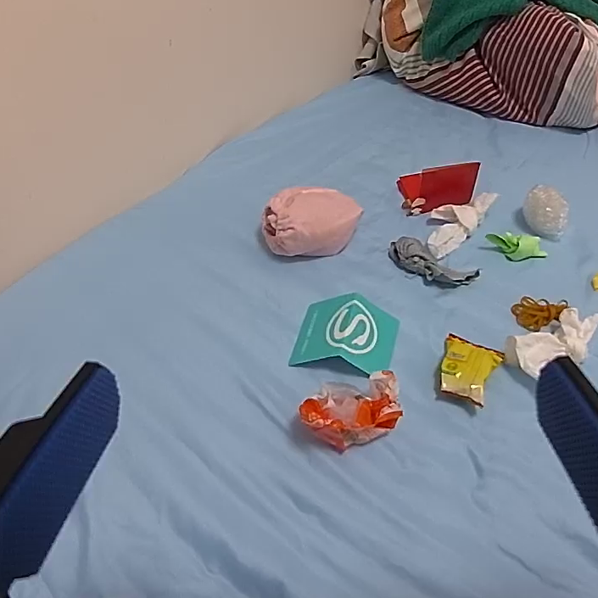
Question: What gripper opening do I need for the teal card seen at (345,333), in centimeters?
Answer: ~10.8cm

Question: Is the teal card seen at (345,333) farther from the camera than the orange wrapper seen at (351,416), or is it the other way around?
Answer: the teal card

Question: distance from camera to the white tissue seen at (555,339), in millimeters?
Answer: ~505mm

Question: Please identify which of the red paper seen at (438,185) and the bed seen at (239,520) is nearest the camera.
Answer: the bed

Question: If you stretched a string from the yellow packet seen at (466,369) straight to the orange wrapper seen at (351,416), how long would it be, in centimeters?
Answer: ~13.8cm

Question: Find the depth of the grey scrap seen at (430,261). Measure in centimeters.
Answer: ~62.7cm

